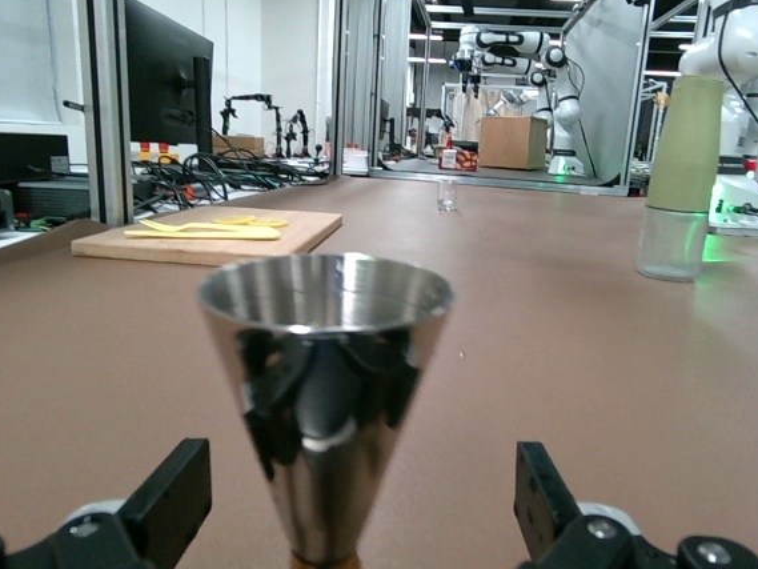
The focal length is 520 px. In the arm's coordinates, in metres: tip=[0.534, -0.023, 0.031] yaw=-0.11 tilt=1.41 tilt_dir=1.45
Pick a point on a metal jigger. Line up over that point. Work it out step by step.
Metal jigger: at (327, 339)
Where the gripper would land: (365, 449)
Offset right in the image ≈ -0.007 m
Offset up in the image ≈ -0.045 m (measured in the arm's xy plane; from this camera angle, the point appears above the landing spot)
Image right, in the arm's axes = (cos(yaw), sin(yaw)) = (cos(-0.11), sin(-0.11)) = (0.994, -0.110)
Image up, in the arm's axes = (-sin(yaw), cos(yaw)) = (0.110, 0.994)
Move = offset right * image right + offset up * image up = -0.007 * (0.994, -0.110) + (-0.045) * (0.110, 0.994) = (-0.012, -0.044) m
Goal = tip + move = (0.534, -0.023) + (-0.012, -0.044) = (0.522, -0.067) m
Length of the move = sqrt((-0.012)^2 + (-0.044)^2) = 0.046 m
Lined up before moving (within 0.02 m)? 0.046 >= 0.02, so no
